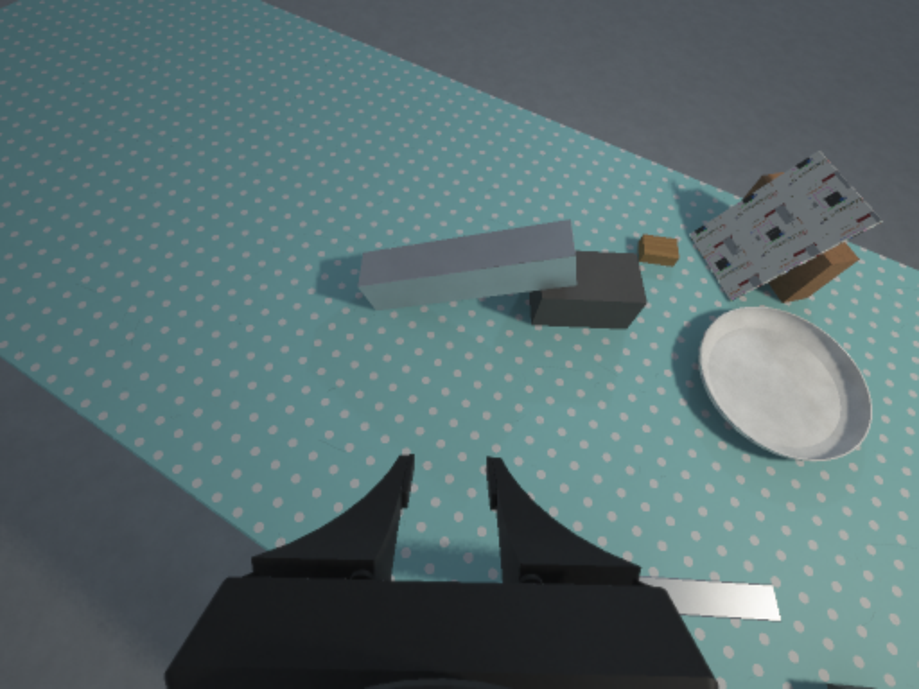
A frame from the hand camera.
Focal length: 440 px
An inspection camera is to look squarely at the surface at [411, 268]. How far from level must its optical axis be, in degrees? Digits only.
73

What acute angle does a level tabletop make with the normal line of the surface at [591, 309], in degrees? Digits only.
1

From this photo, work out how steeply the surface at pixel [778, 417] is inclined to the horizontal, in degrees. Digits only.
0

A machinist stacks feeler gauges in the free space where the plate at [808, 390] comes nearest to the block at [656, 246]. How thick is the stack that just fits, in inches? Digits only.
3

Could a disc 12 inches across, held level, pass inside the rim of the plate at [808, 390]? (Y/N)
N

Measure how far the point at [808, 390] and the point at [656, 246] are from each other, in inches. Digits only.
9

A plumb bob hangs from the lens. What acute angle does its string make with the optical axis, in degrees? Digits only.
28

